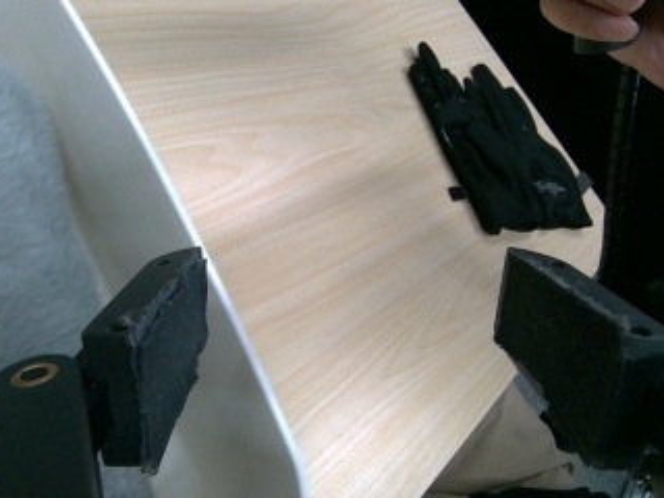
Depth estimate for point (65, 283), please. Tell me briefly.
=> It's roughly 6.3 inches from the lens.
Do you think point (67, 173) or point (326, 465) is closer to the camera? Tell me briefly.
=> It looks like point (67, 173) is nearer.
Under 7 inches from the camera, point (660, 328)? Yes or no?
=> yes
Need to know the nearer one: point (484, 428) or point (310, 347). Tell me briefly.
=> Point (310, 347), I think.
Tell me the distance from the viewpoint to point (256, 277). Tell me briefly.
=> About 10.9 inches.
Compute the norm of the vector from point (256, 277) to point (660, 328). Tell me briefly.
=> My estimate is 9.0 inches.
